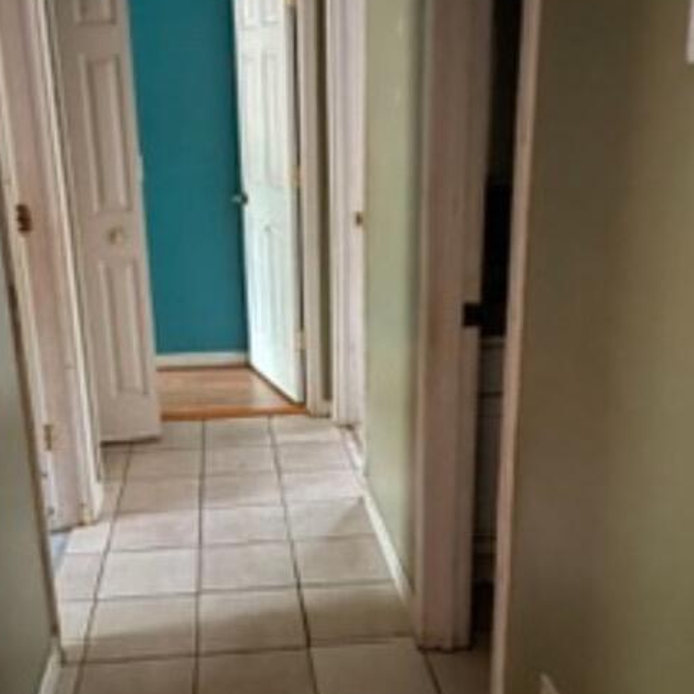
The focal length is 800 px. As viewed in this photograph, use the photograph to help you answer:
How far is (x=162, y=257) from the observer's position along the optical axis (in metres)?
4.29

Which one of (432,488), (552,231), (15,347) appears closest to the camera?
(552,231)

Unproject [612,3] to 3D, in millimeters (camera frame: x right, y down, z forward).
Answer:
(337, -436, 1015)

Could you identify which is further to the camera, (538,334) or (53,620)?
(53,620)

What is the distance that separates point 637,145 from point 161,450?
2766 mm

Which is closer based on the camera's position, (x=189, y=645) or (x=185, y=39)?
(x=189, y=645)

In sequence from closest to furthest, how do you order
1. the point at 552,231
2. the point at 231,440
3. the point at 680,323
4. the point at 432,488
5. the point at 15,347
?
the point at 680,323 → the point at 552,231 → the point at 15,347 → the point at 432,488 → the point at 231,440

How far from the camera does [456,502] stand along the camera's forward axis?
2.13m

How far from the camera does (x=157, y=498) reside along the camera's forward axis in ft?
9.92

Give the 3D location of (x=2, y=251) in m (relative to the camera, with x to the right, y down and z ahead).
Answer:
(-0.76, -0.21, 1.71)

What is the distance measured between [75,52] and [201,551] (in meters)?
1.87

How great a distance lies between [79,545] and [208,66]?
2459mm

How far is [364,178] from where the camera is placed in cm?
270

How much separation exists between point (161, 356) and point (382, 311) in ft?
7.38

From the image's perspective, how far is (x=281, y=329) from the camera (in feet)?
12.6

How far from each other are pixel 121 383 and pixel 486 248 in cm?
187

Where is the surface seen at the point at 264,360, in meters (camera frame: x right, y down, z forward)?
(-0.43, 0.07, 4.18)

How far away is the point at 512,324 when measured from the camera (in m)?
1.41

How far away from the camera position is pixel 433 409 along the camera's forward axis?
2051 millimetres

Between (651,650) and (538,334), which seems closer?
(651,650)

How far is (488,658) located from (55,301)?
169 centimetres

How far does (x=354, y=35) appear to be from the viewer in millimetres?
3081

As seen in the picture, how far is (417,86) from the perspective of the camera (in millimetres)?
1971
